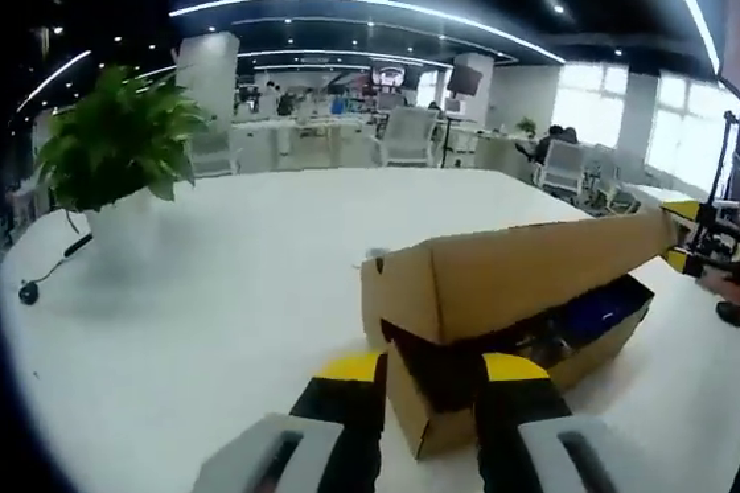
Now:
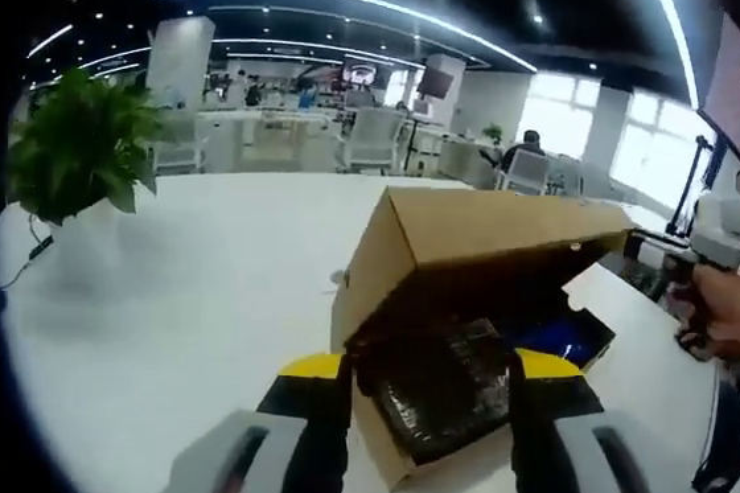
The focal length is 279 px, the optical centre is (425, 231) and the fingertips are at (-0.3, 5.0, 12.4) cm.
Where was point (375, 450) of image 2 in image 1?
[404, 417]
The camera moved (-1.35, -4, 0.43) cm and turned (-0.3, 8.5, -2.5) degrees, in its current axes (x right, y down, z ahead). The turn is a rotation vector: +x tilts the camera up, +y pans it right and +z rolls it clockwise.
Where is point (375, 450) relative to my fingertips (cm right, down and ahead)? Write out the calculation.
Match in image 1: (404, 417)
Lens distortion: too large to triangulate
Estimated depth ~ 17.8 cm
Right of the camera ~ -4.2 cm
Down from the camera ~ 18.3 cm
From the fingertips = (right, down, depth) - fingertips = (-4.2, 18.3, 17.8) - (-0.3, 5.0, 12.4) = (-3.9, 13.3, 5.4) cm
If I closed now, would that point be between the fingertips? no
